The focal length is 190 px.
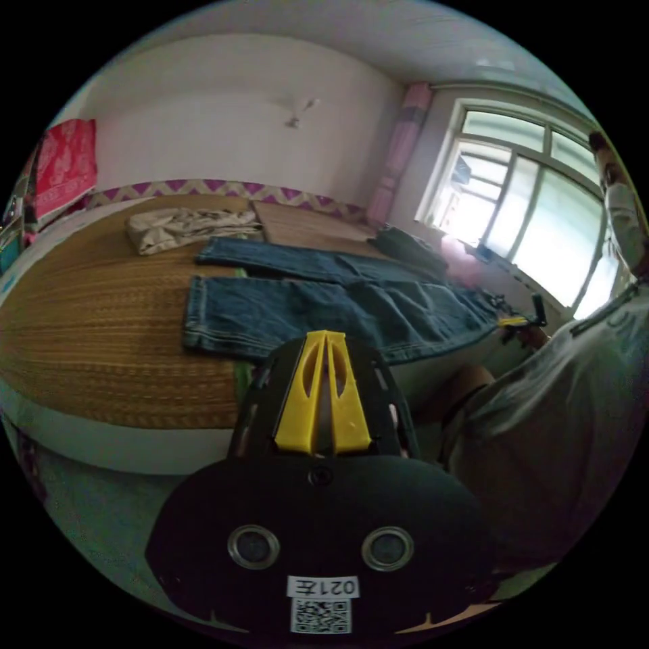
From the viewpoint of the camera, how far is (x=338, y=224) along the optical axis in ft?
4.416

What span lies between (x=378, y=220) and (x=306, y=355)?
2215 mm

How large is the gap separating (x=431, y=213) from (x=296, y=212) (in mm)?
1259

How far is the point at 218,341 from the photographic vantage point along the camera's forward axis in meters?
0.221

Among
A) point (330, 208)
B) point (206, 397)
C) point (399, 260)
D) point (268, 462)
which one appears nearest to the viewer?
point (268, 462)

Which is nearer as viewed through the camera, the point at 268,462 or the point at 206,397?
the point at 268,462

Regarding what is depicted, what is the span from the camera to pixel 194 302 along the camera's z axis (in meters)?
0.250

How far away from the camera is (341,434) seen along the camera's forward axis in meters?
0.064

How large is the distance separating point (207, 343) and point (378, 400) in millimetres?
220

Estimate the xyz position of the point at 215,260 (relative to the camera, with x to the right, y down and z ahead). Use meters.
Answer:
(-0.252, -0.155, 0.369)

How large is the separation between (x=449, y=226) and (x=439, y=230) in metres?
0.199

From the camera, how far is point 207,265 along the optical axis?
0.364 metres

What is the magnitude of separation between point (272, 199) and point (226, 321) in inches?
73.77

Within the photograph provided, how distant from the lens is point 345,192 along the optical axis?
1.789 meters

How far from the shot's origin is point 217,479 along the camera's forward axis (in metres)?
0.042

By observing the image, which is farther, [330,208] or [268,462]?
[330,208]

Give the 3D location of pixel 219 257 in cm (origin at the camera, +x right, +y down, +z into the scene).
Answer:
(-24.5, -16.2, 37.3)

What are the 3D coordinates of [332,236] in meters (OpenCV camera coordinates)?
(0.026, -0.483, 0.927)

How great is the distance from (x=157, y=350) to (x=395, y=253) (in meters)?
0.952

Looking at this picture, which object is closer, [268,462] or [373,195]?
[268,462]

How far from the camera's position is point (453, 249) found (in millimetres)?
1049

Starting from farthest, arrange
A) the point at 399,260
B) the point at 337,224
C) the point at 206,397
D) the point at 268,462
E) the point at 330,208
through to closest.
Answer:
the point at 330,208 > the point at 337,224 > the point at 399,260 > the point at 206,397 > the point at 268,462

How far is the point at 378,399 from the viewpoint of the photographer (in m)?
0.077
